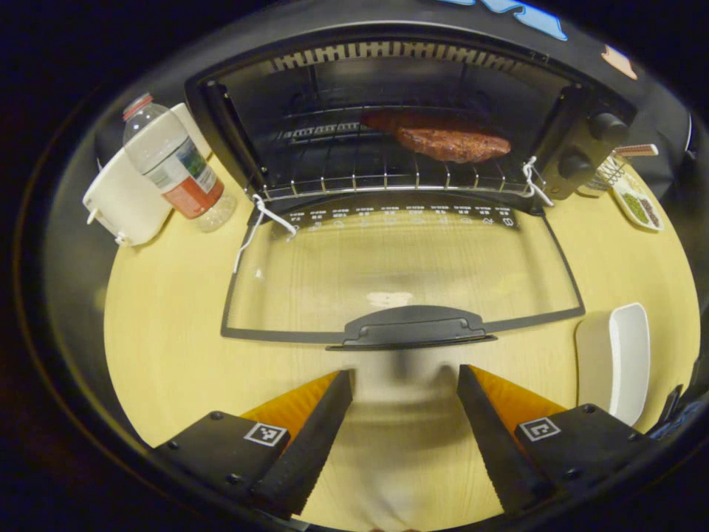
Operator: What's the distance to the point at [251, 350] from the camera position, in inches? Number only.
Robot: 7
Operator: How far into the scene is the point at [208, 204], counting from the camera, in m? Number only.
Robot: 0.23
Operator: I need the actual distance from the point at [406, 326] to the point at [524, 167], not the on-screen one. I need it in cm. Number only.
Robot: 19
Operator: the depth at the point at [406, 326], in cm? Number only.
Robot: 17
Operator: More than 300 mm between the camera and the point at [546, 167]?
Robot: Nope.
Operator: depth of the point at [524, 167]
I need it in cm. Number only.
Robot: 16
